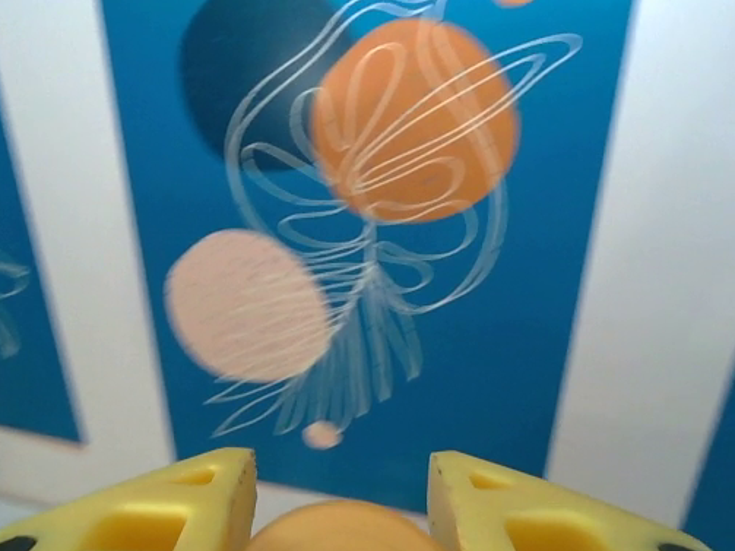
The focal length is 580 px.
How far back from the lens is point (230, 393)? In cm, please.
61.4 centimetres
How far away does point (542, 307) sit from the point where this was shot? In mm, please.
494 millimetres
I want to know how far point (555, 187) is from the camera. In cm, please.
45.0 centimetres
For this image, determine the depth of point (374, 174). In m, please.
0.477 metres
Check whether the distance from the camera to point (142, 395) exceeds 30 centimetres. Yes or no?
yes
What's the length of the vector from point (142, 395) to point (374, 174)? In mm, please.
384 millimetres
